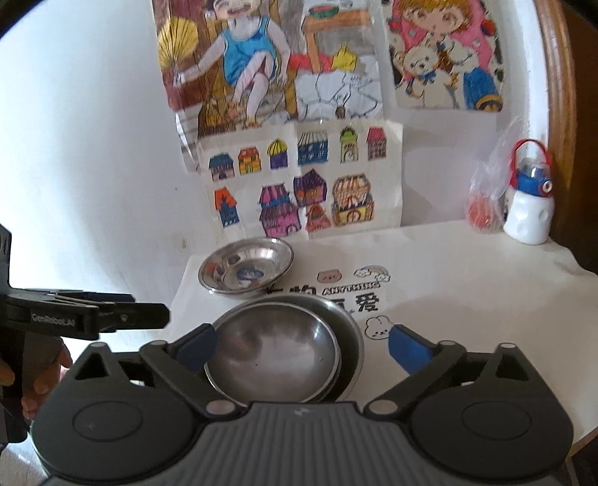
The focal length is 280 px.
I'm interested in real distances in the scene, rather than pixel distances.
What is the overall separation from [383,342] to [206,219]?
1.330 ft

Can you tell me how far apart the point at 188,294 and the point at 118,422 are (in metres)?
0.447

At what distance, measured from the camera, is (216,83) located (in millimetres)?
387

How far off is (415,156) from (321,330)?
1.275 feet

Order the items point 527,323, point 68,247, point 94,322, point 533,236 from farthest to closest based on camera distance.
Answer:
1. point 68,247
2. point 533,236
3. point 527,323
4. point 94,322

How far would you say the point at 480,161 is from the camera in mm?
468

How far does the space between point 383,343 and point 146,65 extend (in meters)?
0.597

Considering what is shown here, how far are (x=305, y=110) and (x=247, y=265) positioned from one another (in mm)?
292

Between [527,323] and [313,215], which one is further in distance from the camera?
[313,215]

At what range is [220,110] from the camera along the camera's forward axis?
41.8cm

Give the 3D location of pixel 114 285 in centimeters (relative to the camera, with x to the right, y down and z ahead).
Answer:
(-50.5, 6.7, 61.7)

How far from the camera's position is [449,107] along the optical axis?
413mm

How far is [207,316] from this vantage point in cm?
40.4

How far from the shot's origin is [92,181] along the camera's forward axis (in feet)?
1.527

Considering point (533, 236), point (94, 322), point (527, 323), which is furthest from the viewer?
point (533, 236)

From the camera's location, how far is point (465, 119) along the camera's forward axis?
0.424m

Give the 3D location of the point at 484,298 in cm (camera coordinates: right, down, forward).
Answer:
(26.5, 5.6, 33.9)

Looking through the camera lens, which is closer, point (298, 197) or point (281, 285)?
point (281, 285)

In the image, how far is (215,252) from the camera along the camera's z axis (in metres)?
0.502

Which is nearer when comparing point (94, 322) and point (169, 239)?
point (94, 322)

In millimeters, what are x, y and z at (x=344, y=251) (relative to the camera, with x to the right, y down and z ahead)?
(74, -15, 500)

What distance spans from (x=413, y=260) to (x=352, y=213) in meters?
0.153

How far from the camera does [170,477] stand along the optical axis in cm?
3.2
